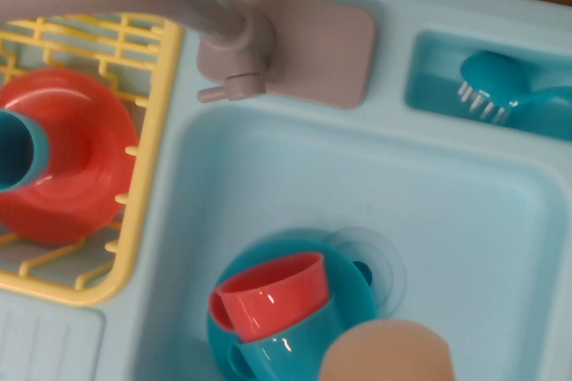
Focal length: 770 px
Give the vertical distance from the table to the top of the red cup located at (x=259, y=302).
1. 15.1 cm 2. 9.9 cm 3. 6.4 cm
2

